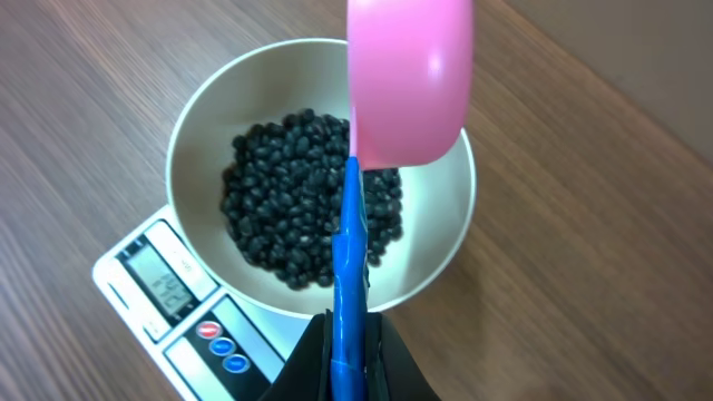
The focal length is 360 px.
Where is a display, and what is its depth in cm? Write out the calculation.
Location: (167, 289)
Endpoints: (137, 253), (181, 308)
Apparent size = sqrt((181 - 137)^2 + (308 - 253)^2) = 70 px
Real size: about 5.0 cm
Distance = focal length * real size / apparent size = 360 * 5.0 / 70 = 25.7 cm
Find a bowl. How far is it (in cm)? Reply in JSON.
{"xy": [285, 78], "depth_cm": 23.8}
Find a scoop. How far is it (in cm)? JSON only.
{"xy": [409, 35], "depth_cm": 10.1}
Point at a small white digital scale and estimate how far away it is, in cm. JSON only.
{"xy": [218, 343], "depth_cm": 23.6}
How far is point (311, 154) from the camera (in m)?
0.241
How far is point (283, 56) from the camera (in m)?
0.226
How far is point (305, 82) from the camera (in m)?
0.246
